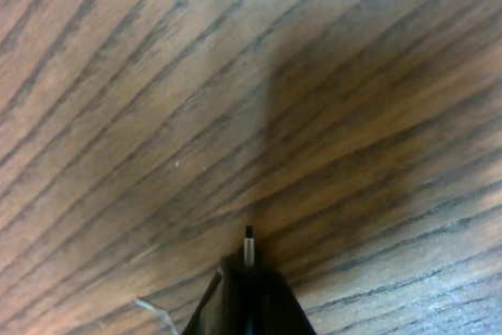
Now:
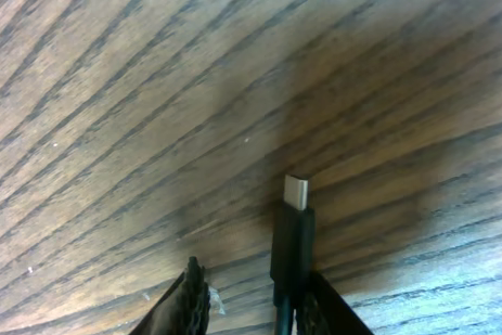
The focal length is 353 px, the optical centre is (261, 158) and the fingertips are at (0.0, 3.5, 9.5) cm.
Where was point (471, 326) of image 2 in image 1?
[408, 325]
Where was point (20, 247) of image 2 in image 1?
out of view
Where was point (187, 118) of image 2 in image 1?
[118, 148]
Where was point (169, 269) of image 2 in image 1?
[121, 294]
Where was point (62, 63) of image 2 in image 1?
out of view
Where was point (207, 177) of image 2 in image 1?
[145, 202]
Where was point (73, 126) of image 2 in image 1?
[13, 163]
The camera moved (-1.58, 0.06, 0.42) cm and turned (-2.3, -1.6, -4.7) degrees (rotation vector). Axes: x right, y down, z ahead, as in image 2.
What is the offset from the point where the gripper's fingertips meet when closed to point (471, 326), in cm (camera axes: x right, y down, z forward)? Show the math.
In image 1: (408, 325)
Lens distortion: small
Without the rotation = (408, 325) rotated by (2.3, 1.6, 4.7) degrees = (403, 321)
Disparity in x = 403 - 471 = -68 px
Pixels from centre = 403 - 261 = 142 px
Depth = (focal length × move right - pixels from centre × move ahead) / disparity = (353 × (-1.58) - 142 × 0.42) / (-68) = (-557.74 - 59.64) / (-68) = -617.38 / (-68) = 9.1 cm
Right of the camera = (x - centre x) × depth / focal length = (471 - 261) × 9.1 / 353 = 5.4 cm
Down from the camera = (y - centre y) × depth / focal length = (326 - 158) × 9.1 / 353 = 4.3 cm
From the fingertips = (right, down, depth) - fingertips = (5.4, 4.3, 9.1) - (0.0, 3.5, 9.5) = (5.4, 0.8, -0.4) cm
Between the fingers? no
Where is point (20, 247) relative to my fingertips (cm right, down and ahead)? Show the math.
In image 1: out of view, so can't triangulate
Estimated depth ≈ 11.9 cm
Right of the camera = (x - centre x) × depth / focal length = (20 - 261) × 11.9 / 353 = -8.1 cm
Down from the camera = (y - centre y) × depth / focal length = (247 - 158) × 11.9 / 353 = 3.0 cm
From the fingertips = (right, down, depth) - fingertips = (-8.1, 3.0, 11.9) - (0.0, 3.5, 9.5) = (-8.1, -0.5, 2.4) cm
Between the fingers? no
